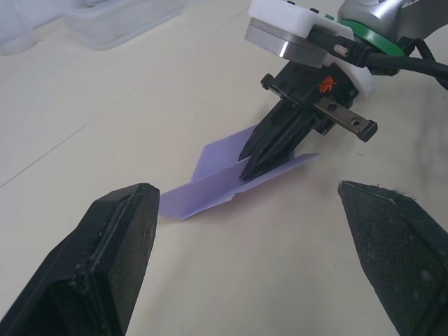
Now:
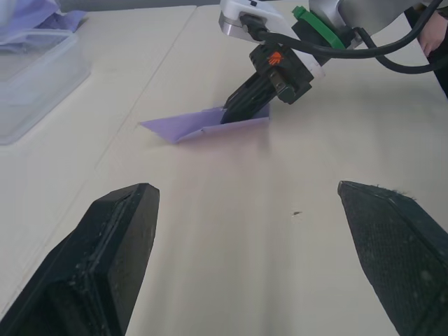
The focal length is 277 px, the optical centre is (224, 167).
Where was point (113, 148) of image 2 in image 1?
[178, 66]
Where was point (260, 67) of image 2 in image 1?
moved
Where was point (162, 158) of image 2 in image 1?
[210, 79]
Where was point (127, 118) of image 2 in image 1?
[197, 49]
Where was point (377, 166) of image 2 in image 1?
[397, 126]
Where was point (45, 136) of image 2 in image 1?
[133, 50]
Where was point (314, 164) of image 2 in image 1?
hidden
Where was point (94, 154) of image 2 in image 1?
[163, 68]
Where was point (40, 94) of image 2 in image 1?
[140, 18]
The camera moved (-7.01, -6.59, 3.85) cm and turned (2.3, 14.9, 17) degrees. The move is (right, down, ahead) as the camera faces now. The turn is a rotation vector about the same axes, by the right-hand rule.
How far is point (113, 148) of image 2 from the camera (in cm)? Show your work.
Match in image 1: (178, 66)
Lens distortion: small
Without the rotation = (178, 66) rotated by (-2.3, -14.9, -17) degrees = (72, 100)
Parallax in y = 100 − 148 = -48 px
Pixels from centre = 100 − 167 = -67 px
Depth = (focal length × move down − pixels from centre × move ahead) ÷ parallax = (277 × (-6.59) − (-67) × 3.85) ÷ (-48) = (-1825.43 − (-257.95)) ÷ (-48) = -1567.48 ÷ (-48) = 32.7 cm
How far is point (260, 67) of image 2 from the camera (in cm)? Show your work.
Match in image 1: it moved, so can't triangulate
Depth ≈ 26.0 cm
